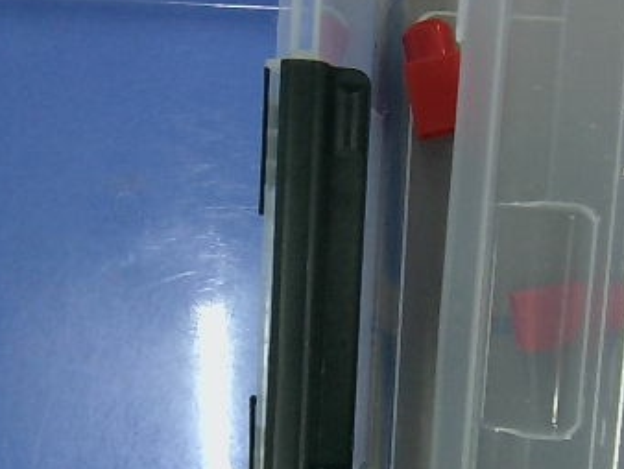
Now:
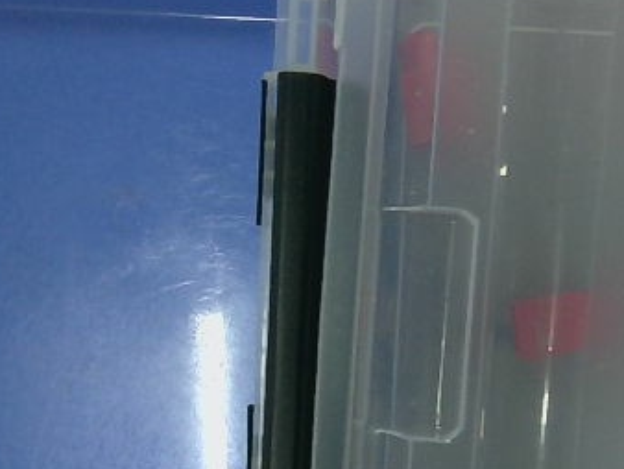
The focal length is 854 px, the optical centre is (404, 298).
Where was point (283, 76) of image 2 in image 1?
[286, 63]
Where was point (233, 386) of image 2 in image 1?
[235, 378]
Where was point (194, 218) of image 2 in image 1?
[196, 209]
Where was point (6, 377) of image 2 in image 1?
[7, 368]
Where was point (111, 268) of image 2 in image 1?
[112, 259]
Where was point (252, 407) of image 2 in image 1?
[254, 398]
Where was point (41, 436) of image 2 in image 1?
[42, 427]
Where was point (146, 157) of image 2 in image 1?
[147, 147]
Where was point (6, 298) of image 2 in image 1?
[7, 288]
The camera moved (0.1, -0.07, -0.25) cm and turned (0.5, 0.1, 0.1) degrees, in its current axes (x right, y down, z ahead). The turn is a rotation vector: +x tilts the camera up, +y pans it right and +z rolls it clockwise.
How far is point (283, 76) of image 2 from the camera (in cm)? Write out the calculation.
Match in image 1: (286, 63)
Lens distortion: small
With the camera's turn undone = (286, 63) rotated by (-0.5, -0.1, -0.1) degrees = (284, 71)
Disparity in y = 71 - 76 = -5 px, too small to triangulate
Estimated depth ~ 29.9 cm
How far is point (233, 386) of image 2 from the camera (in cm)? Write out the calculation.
Match in image 1: (235, 378)
Lens distortion: small
With the camera's turn undone = (235, 378) rotated by (-0.5, -0.1, -0.1) degrees = (233, 386)
Disparity in x = 233 - 233 = 0 px, too small to triangulate
Estimated depth ~ 48.4 cm
